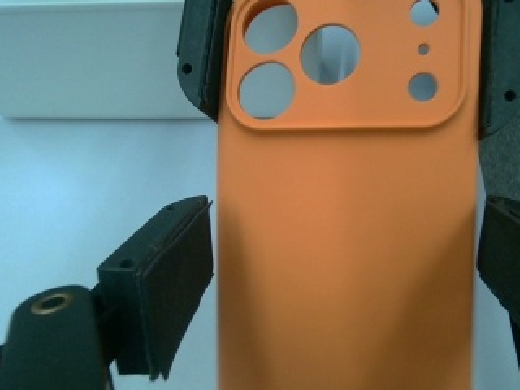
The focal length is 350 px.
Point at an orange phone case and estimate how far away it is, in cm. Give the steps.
Pixel: (348, 174)
Edge pixels: (218, 195), (475, 195)
Size in the image = 475 - 218 = 257 px
Actual size ~ 6.6 cm
Depth = focal length * actual size / size in the image = 350 * 6.6 / 257 = 9.0 cm
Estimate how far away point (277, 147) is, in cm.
9.2
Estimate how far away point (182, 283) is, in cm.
7.8
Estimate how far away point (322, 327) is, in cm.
9.3
